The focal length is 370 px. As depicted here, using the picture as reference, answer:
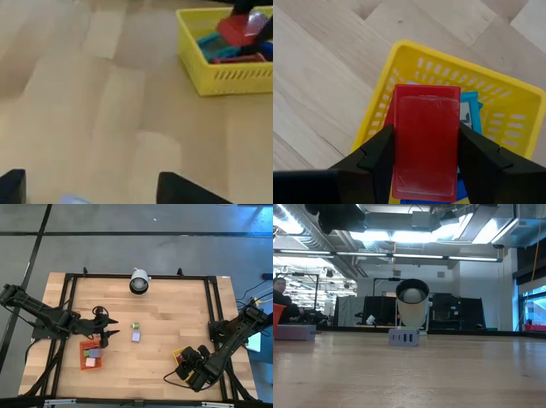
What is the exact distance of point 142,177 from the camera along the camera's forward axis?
371 mm

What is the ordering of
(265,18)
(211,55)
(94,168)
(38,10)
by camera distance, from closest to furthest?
1. (94,168)
2. (265,18)
3. (211,55)
4. (38,10)

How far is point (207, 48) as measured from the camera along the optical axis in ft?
1.651

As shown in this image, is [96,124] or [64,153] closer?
[64,153]

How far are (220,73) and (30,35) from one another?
255 millimetres

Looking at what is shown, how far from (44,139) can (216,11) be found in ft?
0.921

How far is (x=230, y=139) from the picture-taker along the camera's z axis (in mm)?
428

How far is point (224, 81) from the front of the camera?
450 mm

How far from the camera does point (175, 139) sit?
0.414m

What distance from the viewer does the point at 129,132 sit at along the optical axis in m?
0.410

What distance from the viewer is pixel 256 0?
17.69 inches

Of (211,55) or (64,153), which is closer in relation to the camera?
(64,153)

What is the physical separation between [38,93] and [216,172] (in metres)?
0.215

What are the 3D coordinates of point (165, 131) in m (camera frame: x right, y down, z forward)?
(0.029, 0.033, 0.420)

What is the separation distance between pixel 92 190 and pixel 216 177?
12.6 centimetres

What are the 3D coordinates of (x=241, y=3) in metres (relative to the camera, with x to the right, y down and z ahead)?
(0.111, -0.107, 0.444)

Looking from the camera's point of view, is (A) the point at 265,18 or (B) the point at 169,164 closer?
(B) the point at 169,164

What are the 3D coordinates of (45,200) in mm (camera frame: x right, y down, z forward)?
(-84, 92, 332)

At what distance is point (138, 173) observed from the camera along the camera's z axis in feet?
1.225

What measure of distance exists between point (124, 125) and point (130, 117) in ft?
0.055

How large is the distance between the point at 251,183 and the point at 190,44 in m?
0.169

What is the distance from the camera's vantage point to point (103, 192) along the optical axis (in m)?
0.350

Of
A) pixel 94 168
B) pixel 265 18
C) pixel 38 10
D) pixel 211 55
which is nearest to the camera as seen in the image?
pixel 94 168
